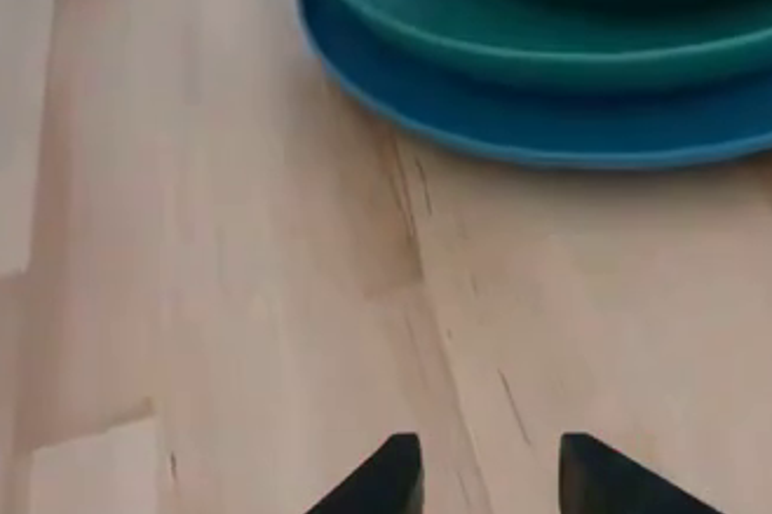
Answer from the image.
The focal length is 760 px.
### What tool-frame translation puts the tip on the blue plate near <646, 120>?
0.057 metres to the right; 0.034 metres up; 0.150 metres forward

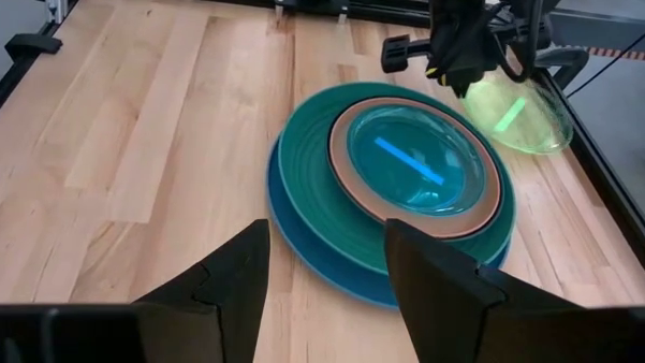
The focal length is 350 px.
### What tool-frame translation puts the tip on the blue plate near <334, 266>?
0.020 metres to the right; 0.129 metres down; 0.160 metres forward

